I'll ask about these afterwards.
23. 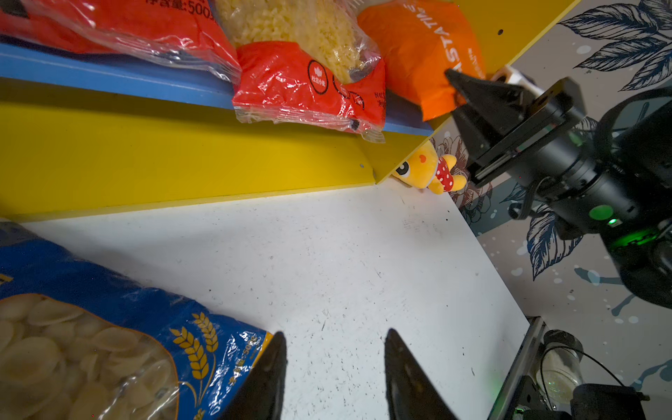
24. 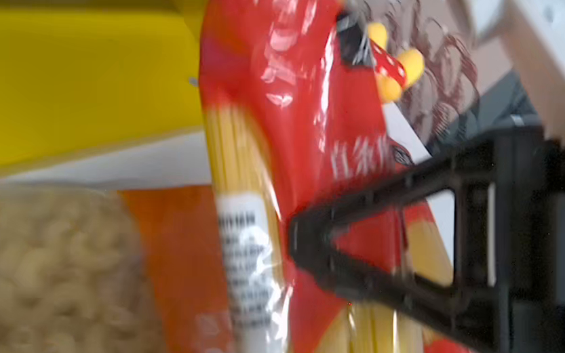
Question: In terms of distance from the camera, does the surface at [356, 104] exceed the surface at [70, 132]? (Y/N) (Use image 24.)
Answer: N

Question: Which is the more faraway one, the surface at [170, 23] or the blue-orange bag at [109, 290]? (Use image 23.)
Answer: blue-orange bag at [109, 290]

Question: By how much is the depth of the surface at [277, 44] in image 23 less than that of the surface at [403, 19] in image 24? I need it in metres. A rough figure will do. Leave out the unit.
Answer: 0.50

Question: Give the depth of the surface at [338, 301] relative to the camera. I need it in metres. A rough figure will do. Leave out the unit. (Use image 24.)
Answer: 0.16

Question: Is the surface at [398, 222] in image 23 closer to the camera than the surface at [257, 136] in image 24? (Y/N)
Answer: N

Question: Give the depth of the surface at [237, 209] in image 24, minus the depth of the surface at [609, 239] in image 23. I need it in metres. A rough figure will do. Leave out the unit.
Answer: -0.06

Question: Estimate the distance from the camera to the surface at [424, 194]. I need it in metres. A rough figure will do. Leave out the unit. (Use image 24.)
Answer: 0.14

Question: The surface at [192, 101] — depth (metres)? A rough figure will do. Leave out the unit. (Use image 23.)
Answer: 0.16

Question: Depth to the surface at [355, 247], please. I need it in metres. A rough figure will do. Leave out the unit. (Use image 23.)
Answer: 0.36

